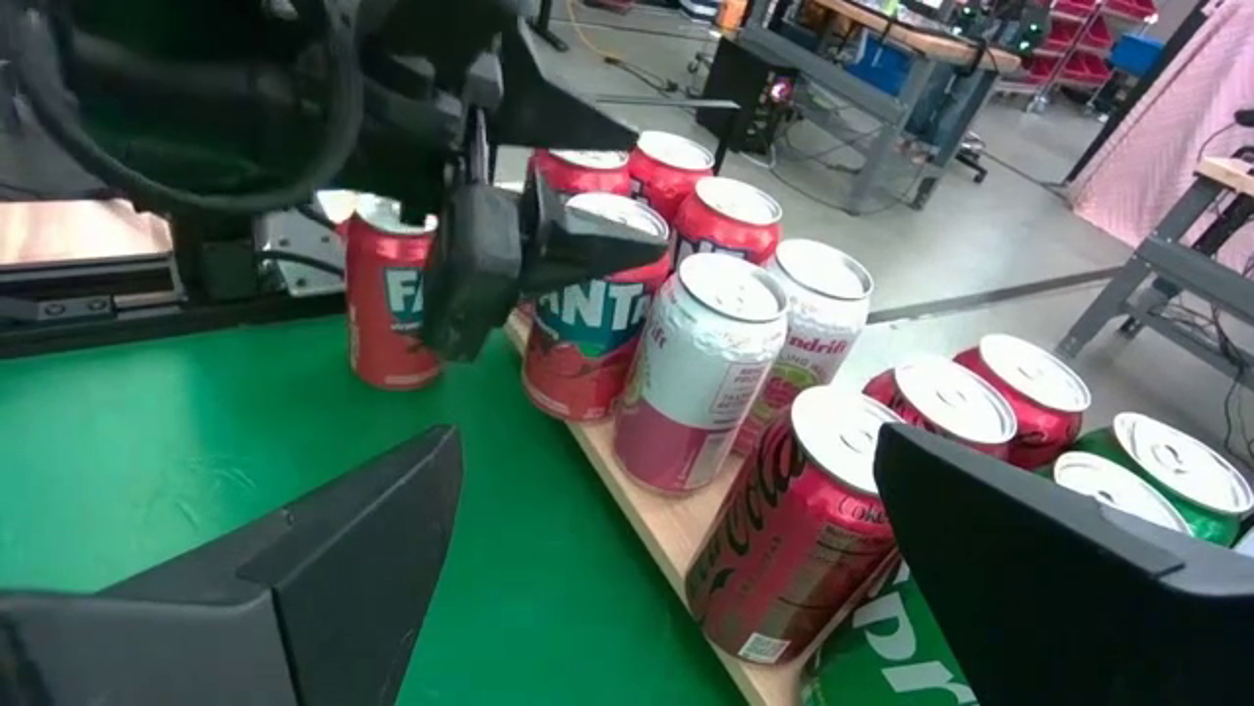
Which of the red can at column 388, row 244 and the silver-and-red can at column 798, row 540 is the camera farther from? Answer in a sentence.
Of the red can at column 388, row 244 and the silver-and-red can at column 798, row 540, the more remote from the camera is the red can.
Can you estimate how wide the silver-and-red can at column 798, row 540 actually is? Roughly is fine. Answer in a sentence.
In reality, the silver-and-red can at column 798, row 540 is 6 cm wide.
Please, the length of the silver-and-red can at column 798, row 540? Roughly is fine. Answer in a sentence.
The object referred to as the silver-and-red can at column 798, row 540 is roughly 13 cm long.
